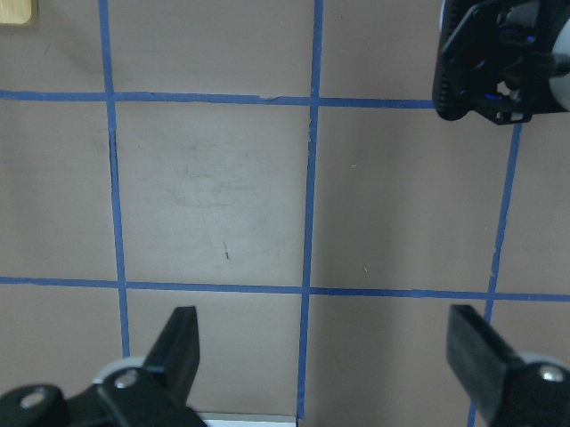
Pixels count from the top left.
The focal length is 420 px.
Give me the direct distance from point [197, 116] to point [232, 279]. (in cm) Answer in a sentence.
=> A straight line from point [197, 116] to point [232, 279] would be 20.9 centimeters long.
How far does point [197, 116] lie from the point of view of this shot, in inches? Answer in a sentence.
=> Seen from the camera, point [197, 116] lies at a depth of 19.3 inches.
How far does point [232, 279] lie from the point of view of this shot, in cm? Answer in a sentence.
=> From the lens, point [232, 279] is about 53.8 centimeters away.
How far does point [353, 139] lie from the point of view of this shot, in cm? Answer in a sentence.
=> Looking through the camera, point [353, 139] is about 49.3 centimeters away.
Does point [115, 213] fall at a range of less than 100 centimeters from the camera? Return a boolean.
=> True
